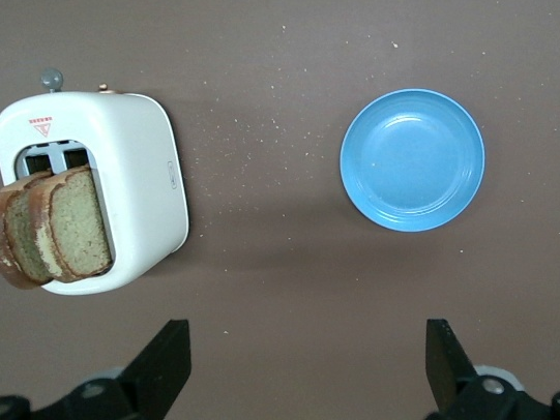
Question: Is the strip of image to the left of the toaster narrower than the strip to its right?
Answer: yes

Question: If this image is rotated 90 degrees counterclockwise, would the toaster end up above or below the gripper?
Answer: below

